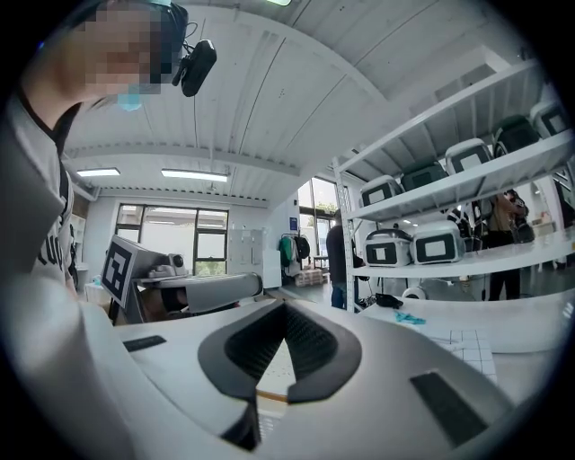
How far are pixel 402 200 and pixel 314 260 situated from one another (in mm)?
3325

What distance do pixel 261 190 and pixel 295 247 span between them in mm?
1721

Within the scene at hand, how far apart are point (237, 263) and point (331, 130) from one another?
320.5 cm

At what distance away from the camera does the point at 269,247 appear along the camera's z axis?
361.8 cm

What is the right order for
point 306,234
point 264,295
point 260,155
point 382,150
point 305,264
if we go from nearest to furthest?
point 382,150 → point 260,155 → point 264,295 → point 305,264 → point 306,234

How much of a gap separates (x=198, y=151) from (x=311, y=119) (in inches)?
67.37

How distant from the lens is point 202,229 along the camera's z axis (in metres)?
3.31

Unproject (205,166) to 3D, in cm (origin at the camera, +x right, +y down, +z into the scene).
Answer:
(-151.3, -116.0, 217.0)

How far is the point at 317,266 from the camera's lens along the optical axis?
3746mm

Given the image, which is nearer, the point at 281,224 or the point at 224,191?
the point at 224,191

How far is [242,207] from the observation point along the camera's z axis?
3559mm

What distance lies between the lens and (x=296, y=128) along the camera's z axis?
5.271 ft

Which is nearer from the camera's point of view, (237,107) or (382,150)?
(382,150)

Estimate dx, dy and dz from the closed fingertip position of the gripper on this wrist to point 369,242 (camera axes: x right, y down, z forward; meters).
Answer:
(0.596, 0.040, 0.767)

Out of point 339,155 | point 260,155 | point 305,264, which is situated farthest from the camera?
point 305,264

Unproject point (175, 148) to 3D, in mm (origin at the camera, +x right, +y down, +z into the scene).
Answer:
(-1689, -1224, 1535)

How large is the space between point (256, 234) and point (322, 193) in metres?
3.28

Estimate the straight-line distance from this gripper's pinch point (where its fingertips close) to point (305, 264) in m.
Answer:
3.96

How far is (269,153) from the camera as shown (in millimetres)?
2062

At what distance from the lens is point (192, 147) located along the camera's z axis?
166.0 centimetres

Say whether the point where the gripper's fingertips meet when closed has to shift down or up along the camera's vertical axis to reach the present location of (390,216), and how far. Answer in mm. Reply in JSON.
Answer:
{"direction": "up", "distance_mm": 160}

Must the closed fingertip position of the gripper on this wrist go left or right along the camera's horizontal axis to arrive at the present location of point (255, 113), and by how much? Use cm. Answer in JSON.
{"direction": "left", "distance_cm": 37.2}

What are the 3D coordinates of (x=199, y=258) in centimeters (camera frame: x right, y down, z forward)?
(-227.6, 76.9, 316.3)

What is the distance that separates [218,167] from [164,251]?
8.401 ft

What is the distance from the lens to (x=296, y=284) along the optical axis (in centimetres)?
309.1

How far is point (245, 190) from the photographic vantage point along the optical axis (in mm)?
3234

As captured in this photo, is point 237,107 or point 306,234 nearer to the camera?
point 237,107
